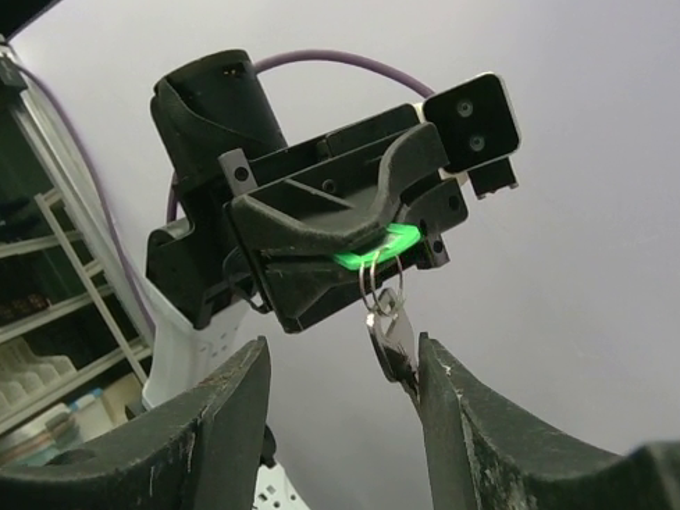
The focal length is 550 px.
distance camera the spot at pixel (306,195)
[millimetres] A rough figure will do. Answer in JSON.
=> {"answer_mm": 213}
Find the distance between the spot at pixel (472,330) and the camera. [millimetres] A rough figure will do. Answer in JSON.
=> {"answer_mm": 681}
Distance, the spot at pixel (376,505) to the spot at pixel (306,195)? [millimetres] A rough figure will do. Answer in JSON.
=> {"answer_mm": 685}
